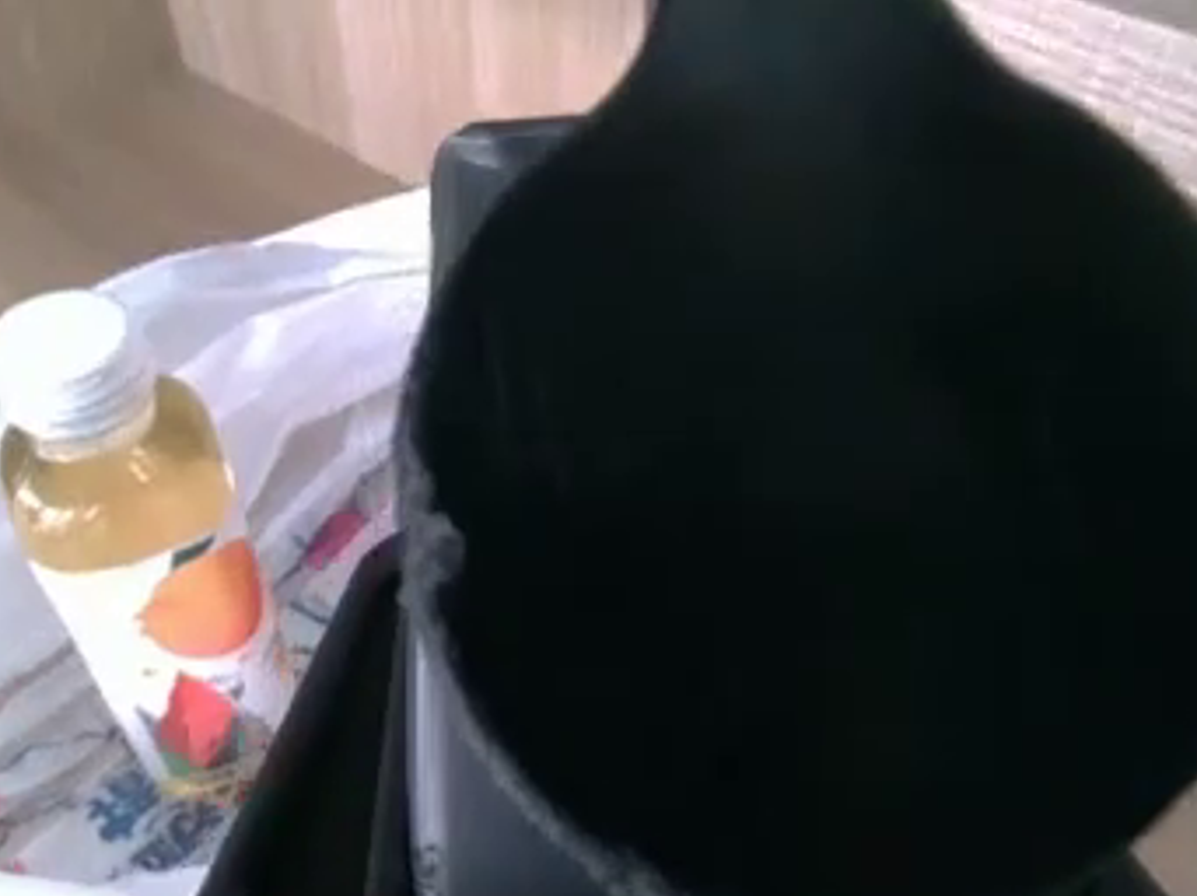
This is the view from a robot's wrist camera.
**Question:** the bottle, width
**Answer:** around 5.8 centimeters

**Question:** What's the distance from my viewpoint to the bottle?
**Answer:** around 30.7 centimeters

